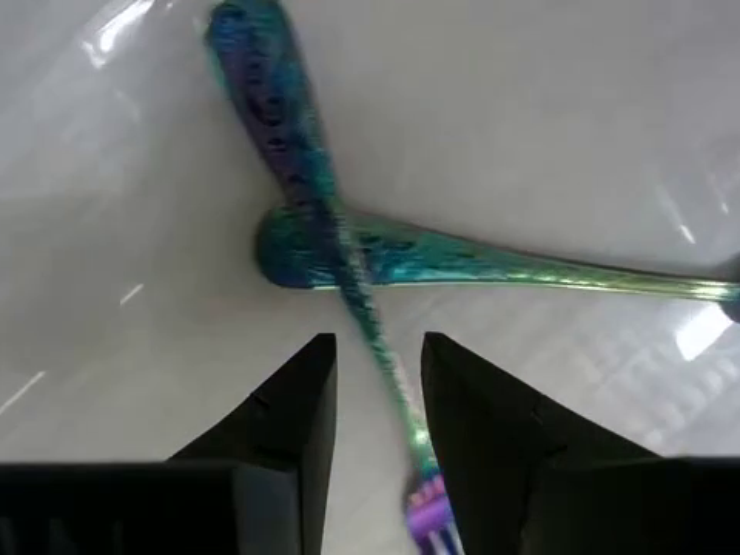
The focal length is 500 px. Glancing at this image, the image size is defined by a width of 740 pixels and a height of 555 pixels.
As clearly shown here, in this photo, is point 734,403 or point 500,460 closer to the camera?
point 500,460

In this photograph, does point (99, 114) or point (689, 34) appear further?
point (689, 34)

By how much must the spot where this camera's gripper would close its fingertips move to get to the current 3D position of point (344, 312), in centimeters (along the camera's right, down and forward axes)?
(-1.1, -0.9, 1.4)

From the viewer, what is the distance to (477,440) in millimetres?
80

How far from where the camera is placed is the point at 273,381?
0.080 meters

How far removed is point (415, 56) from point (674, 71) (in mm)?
71

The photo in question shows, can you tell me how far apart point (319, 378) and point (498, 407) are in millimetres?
28

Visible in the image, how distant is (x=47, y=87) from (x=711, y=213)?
17.1 cm

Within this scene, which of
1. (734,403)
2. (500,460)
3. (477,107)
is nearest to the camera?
(500,460)

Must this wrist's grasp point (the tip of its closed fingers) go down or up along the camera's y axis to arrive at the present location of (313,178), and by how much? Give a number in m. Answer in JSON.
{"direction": "up", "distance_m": 0.040}

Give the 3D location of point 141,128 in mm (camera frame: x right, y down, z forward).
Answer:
(-46, -30, 99)

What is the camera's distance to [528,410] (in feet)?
0.243

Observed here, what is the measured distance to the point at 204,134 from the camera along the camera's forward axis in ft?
0.337

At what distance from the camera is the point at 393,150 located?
0.380ft

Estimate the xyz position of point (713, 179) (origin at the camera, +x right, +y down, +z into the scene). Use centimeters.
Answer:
(9.7, -2.8, 14.6)

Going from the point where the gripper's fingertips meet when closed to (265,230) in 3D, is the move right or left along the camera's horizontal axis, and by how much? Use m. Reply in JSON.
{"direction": "left", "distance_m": 0.028}

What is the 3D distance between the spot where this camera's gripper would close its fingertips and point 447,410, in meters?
0.021

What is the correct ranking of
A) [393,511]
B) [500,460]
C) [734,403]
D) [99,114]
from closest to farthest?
[500,460] < [99,114] < [393,511] < [734,403]

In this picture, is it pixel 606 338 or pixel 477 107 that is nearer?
pixel 477 107

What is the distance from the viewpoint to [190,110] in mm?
101

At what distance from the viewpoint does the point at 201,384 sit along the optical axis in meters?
0.118

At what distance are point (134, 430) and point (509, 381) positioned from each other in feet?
0.287

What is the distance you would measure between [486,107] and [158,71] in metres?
0.073

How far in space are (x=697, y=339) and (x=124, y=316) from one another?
0.547 feet

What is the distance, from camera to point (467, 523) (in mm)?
84

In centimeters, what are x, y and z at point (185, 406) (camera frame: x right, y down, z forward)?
(-4.4, 3.1, 11.9)

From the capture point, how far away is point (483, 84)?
11.8 centimetres
